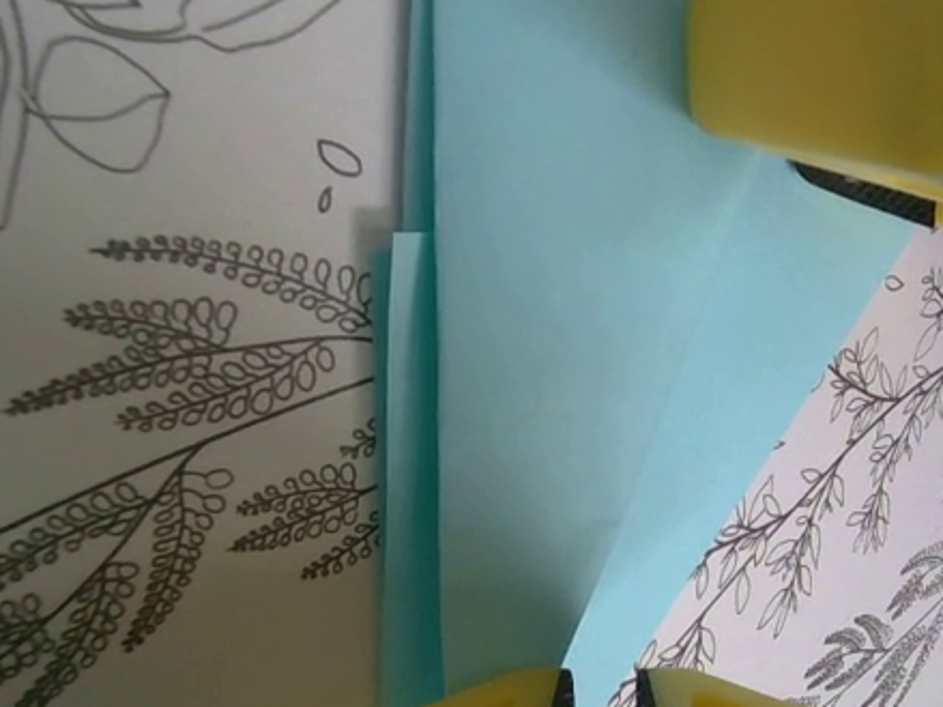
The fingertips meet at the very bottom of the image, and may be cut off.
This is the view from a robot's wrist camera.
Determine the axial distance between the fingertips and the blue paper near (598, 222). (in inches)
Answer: 0.9 in.
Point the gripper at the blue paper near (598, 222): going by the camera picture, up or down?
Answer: Up.
